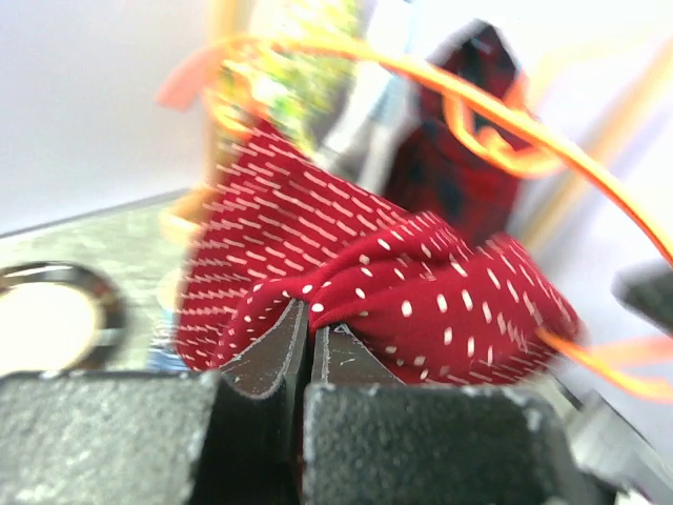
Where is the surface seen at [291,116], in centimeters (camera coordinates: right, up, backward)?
(-4.8, 15.6, -46.1)

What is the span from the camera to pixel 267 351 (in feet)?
0.297

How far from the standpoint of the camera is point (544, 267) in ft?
2.400

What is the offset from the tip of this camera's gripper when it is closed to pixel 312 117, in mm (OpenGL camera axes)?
(-23, 194, -377)

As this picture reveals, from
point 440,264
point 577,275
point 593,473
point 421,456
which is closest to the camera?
point 421,456

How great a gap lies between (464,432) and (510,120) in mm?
203

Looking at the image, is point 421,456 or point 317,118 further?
point 317,118

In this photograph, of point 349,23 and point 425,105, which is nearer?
point 425,105

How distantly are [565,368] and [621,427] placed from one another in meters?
0.121

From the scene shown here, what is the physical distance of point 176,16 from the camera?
0.586 m

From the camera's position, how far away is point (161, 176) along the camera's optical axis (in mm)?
774

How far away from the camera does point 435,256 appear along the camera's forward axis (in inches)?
5.57

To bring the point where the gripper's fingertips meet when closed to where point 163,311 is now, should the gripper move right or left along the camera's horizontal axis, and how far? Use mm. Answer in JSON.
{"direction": "left", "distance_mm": 259}

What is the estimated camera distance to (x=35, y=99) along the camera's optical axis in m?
0.553

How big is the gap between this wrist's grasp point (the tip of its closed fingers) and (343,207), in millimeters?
41

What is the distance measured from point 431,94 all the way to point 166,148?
1.549ft

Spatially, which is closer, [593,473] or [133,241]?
[593,473]

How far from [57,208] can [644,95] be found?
33.54 inches

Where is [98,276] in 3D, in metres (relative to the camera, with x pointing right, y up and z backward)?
(-0.358, -0.032, -0.617)

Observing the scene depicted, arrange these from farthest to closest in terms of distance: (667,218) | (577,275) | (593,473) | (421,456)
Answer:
(577,275), (667,218), (593,473), (421,456)

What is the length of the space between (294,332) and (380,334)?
27 millimetres

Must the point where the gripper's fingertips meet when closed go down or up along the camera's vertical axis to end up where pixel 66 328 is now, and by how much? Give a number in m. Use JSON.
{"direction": "down", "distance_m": 0.085}

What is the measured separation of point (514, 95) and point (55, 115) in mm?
656

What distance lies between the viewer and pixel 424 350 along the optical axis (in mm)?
127

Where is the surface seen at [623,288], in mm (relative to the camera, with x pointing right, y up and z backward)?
(150, -17, -212)

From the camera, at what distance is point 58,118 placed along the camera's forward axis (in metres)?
0.588

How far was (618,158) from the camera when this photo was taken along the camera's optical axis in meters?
0.596
